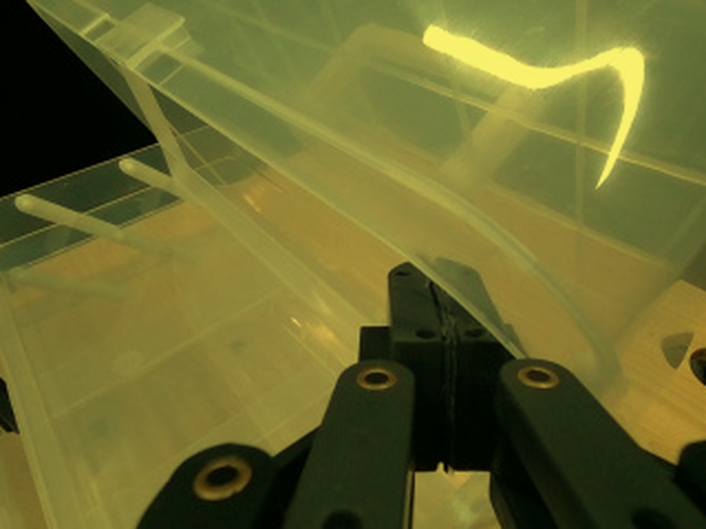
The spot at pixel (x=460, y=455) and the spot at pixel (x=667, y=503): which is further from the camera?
spot at pixel (x=460, y=455)

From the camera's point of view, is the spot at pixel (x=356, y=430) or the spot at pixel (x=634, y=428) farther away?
spot at pixel (x=634, y=428)

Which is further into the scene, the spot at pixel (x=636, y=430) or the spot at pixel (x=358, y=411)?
spot at pixel (x=636, y=430)

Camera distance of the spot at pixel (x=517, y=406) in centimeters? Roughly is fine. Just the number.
6

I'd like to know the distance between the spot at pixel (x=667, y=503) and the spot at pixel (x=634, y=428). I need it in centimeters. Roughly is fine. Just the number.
34

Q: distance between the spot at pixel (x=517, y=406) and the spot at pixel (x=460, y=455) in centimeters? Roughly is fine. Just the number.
2

